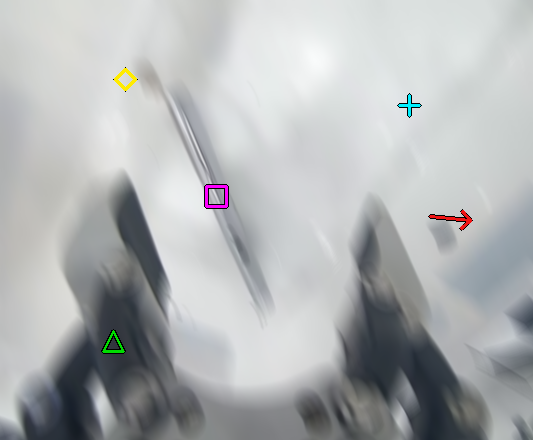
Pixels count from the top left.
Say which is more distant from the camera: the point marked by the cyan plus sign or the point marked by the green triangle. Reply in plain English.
The point marked by the cyan plus sign sits farther back.
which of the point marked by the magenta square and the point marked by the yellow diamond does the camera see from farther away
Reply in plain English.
The point marked by the magenta square, I'd say.
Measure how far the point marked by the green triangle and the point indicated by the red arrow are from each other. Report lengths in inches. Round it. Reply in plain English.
approx 9 in
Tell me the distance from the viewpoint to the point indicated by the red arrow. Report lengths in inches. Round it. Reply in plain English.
8 in from the camera.
